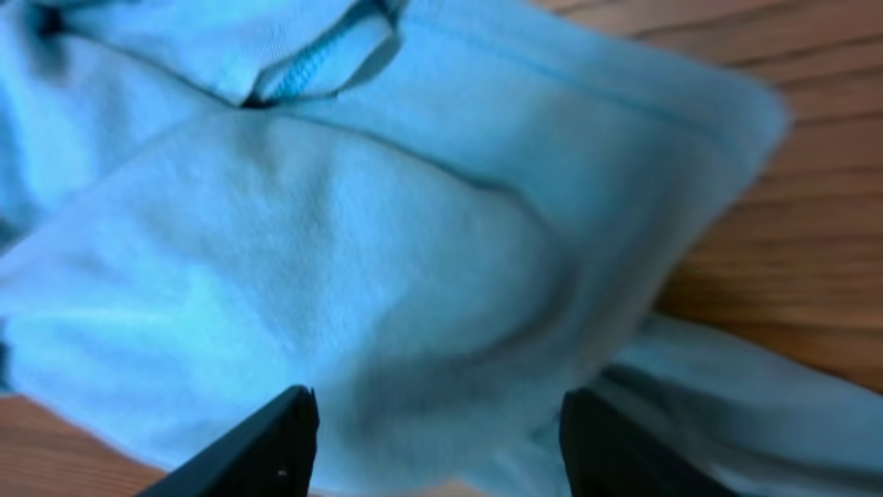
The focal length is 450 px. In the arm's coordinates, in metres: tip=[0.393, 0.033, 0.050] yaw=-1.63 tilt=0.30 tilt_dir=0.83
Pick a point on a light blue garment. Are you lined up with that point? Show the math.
Light blue garment: pixel (396, 242)
Where the gripper would land: (466, 342)
Offset right in the image ~ -0.021 m
Offset up in the image ~ 0.028 m
Image right, in the arm's axes = (cos(yaw), sin(yaw)) = (cos(-1.63), sin(-1.63)) = (-0.059, -0.998)
Image up, in the arm's axes = (-sin(yaw), cos(yaw)) = (0.998, -0.059)
Move = offset right * image right + offset up * image up = -0.021 * (-0.059, -0.998) + 0.028 * (0.998, -0.059) = (0.029, 0.019) m
Goal = tip + move = (0.393, 0.033) + (0.029, 0.019) = (0.422, 0.052) m
Length of the move = sqrt(0.029**2 + 0.019**2) = 0.035 m
Lined up (within 0.02 m)? 0.035 >= 0.02, so no
